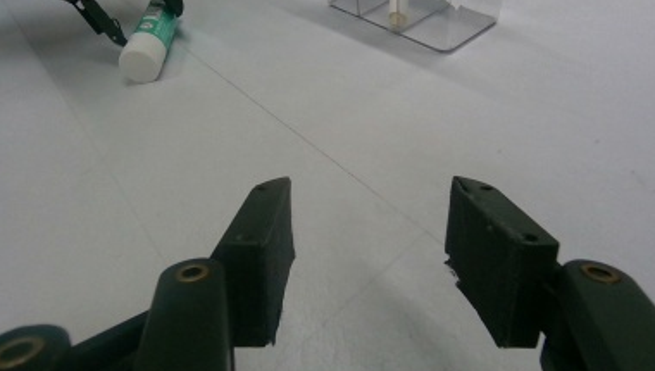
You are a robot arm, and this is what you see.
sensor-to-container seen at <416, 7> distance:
0.239 metres
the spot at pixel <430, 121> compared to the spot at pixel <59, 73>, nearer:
the spot at pixel <430, 121>
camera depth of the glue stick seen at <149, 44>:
0.264 metres
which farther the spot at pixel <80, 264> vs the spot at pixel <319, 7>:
the spot at pixel <319, 7>
